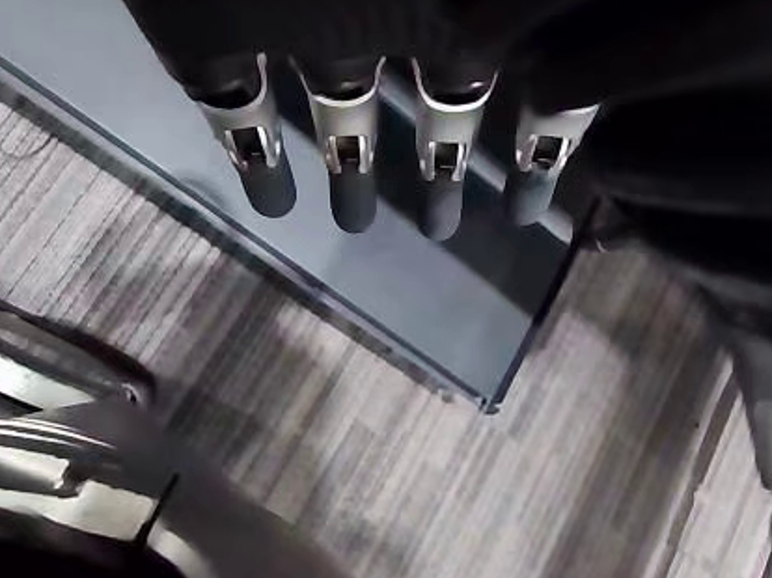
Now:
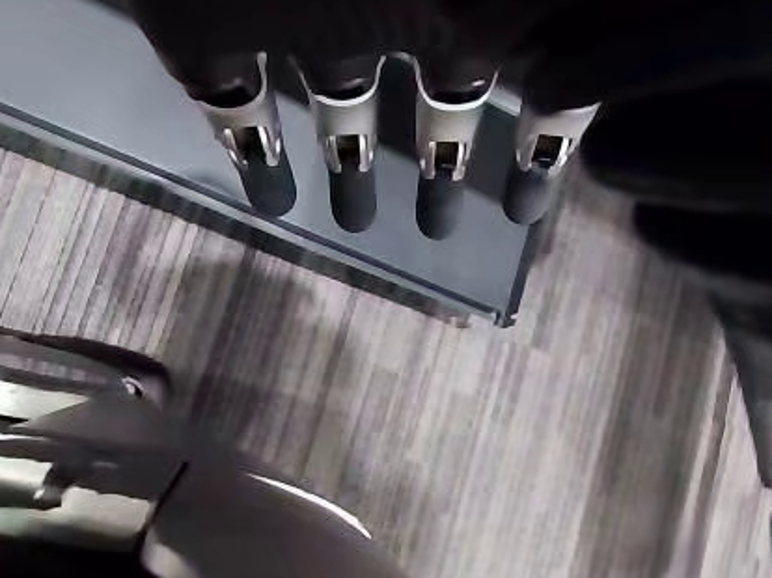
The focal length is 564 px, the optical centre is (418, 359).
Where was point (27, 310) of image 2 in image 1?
[36, 293]
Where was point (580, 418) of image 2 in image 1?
[540, 514]
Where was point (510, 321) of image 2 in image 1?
[493, 409]
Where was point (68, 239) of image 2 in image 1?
[94, 236]
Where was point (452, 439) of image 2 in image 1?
[412, 507]
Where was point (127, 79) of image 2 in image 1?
[194, 112]
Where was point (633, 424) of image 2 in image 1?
[589, 531]
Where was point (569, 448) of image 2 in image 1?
[523, 541]
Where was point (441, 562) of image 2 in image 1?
out of view
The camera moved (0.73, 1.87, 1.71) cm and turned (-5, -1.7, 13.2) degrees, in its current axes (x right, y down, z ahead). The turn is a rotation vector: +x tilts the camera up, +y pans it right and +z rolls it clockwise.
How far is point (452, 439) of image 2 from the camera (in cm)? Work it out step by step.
In image 1: (412, 507)
Lens distortion: small
Corrected for the turn = (412, 507) rotated by (5, 1.7, -13.2) degrees = (456, 452)
Shift in y = 452 − 439 = 13 px
Pixels from centre = 452 − 359 = 93 px
Depth = (focal length × move down − pixels from centre × move ahead) ÷ shift = (564 × 1.87 − 93 × 1.71) ÷ 13 = (1054.68 − 159.03) ÷ 13 = 895.65 ÷ 13 = 68.9 cm
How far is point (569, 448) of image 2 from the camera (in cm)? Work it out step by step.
In image 1: (523, 541)
Lens distortion: small
Corrected for the turn = (523, 541) rotated by (5, 1.7, -13.2) degrees = (571, 460)
Shift in y = 460 − 448 = 12 px
Pixels from centre = 460 − 359 = 101 px
Depth = (focal length × move down − pixels from centre × move ahead) ÷ shift = (564 × 1.87 − 101 × 1.71) ÷ 12 = (1054.68 − 172.71) ÷ 12 = 881.97 ÷ 12 = 73.5 cm
